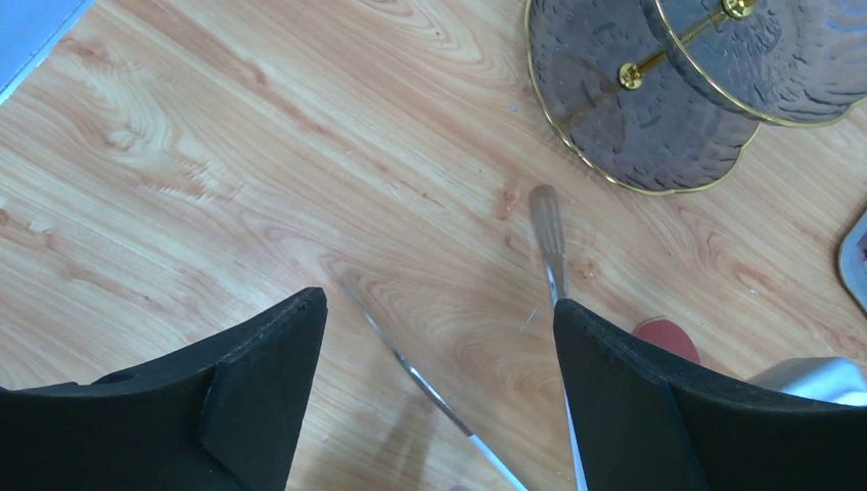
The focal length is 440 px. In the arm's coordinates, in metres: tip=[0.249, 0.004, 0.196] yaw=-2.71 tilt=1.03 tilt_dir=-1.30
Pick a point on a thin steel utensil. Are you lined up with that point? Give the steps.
Thin steel utensil: at (416, 377)
Where the gripper would land if lowered vertically: (376, 307)
Error right in the picture ≈ 0.031 m
Error up in the picture ≈ -0.052 m
Picture right, in the arm's axes = (cos(yaw), sin(yaw)) = (cos(-2.71), sin(-2.71)) = (-0.908, -0.418)
Picture up, in the arm's axes = (-sin(yaw), cos(yaw)) = (0.418, -0.908)
Move = error right · picture right + error up · picture up = 0.031 · (-0.908, -0.418) + (-0.052) · (0.418, -0.908) = (-0.050, 0.034) m
Goal = tip + move = (0.249, 0.004) + (-0.050, 0.034) = (0.199, 0.038) m
Distance to move = √((-0.050)² + 0.034²) = 0.060 m
Lined up (within 0.02 m)? 0.060 ≥ 0.02, so no
